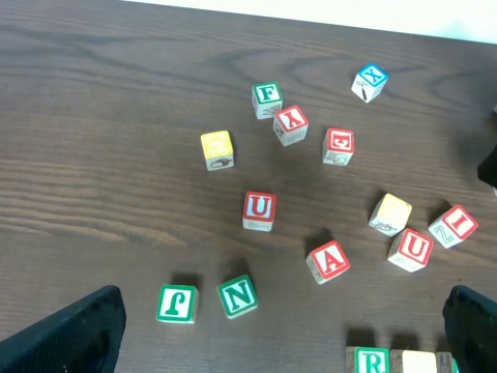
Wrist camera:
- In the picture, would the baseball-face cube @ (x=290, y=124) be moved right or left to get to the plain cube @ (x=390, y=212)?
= right
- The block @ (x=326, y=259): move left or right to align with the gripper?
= left
